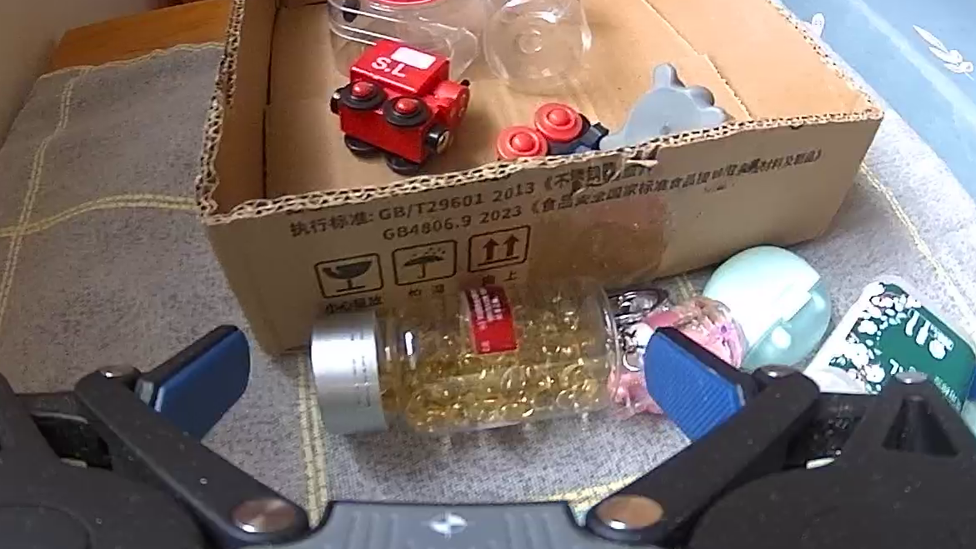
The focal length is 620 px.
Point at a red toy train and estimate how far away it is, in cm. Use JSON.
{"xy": [401, 105], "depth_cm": 24.5}
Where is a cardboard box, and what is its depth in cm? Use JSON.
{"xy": [312, 229], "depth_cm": 17.3}
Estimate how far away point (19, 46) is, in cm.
34.2
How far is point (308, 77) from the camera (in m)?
0.318
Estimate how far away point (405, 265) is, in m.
0.193
